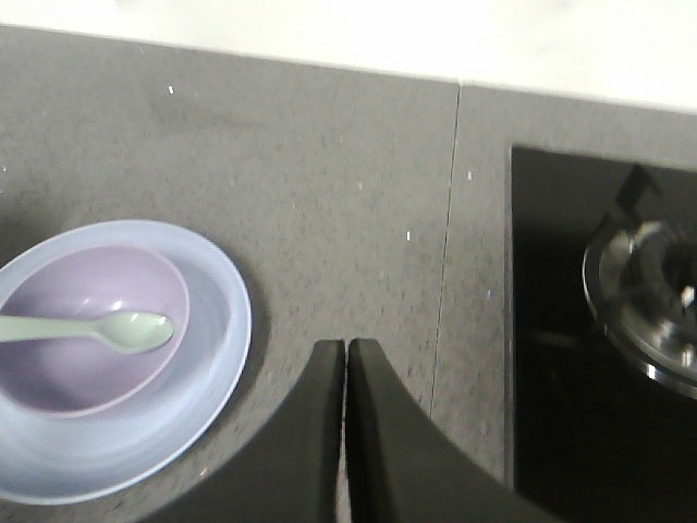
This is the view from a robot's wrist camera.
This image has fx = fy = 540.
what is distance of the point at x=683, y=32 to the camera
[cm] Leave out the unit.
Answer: 55.1
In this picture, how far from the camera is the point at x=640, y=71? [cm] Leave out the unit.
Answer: 59.4
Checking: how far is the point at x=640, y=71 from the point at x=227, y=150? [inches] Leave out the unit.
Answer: 18.0
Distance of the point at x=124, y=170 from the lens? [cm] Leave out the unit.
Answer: 54.7
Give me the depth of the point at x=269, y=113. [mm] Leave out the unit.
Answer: 606
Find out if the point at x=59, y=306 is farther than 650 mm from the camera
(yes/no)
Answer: no
